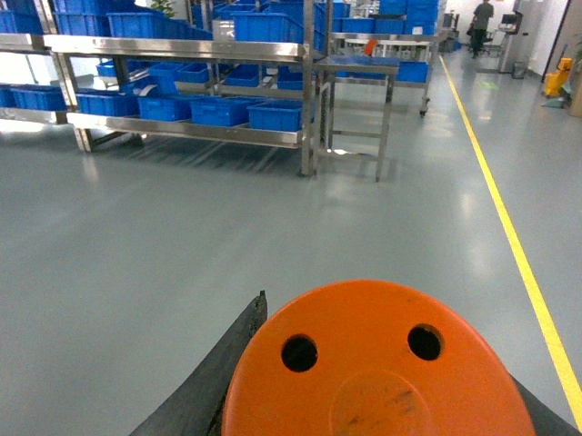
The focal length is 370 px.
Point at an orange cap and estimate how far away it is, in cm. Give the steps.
Pixel: (378, 369)
Opposite edges: (241, 357), (498, 357)
Apparent size = 498 − 241 = 257 px
True size ≈ 5.3 cm
Depth = focal length × true size / apparent size = 370 × 5.3 / 257 = 7.6 cm
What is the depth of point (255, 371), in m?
0.074
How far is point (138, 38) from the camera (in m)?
2.416
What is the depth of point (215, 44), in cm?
228.8
